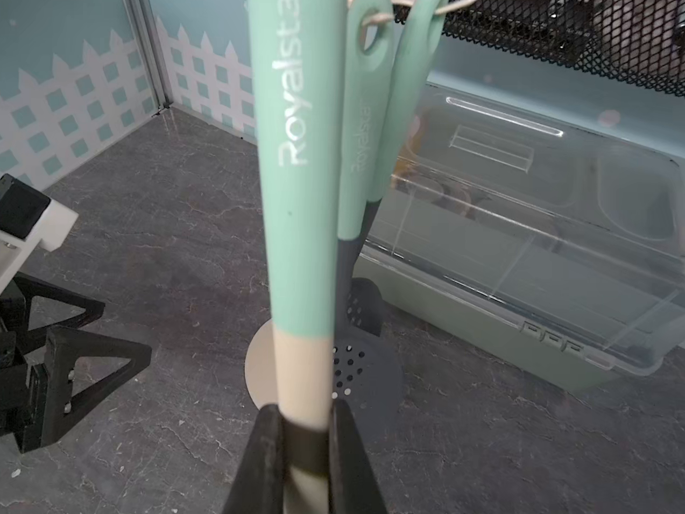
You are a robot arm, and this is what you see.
The estimated depth of point 381,36 from the camera is fourteen centimetres.
The z-distance from the camera to point 512,429 is forty-six centimetres.
Point 579,248 lies at roughly thirty-six centimetres from the camera.
Point 419,423 has a depth from the camera of forty-five centimetres.
Point 197,193 appears at a camera distance of sixty-one centimetres.
Point 15,419 sits twenty-two centimetres from the camera.
